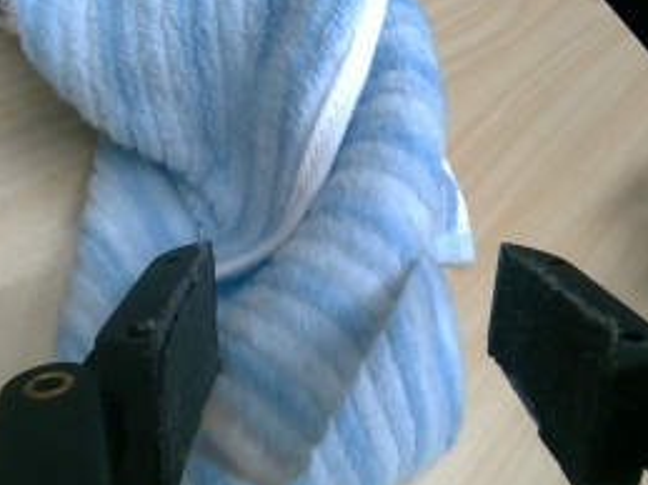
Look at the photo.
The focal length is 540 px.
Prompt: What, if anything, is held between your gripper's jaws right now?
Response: Nothing is clearly held, as the jaws are open with soft fabric lying between and beyond them.

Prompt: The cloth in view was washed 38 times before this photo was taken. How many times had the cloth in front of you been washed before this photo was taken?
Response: It had been washed 38 times.

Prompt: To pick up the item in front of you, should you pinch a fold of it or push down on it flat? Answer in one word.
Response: Pinch

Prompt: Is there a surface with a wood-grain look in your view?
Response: Yes, the surface in view has a pale wood-grain look.

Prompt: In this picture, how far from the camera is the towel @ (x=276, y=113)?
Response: About 0.126 m.

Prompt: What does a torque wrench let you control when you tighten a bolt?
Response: It lets you control how much turning force is applied to the bolt.

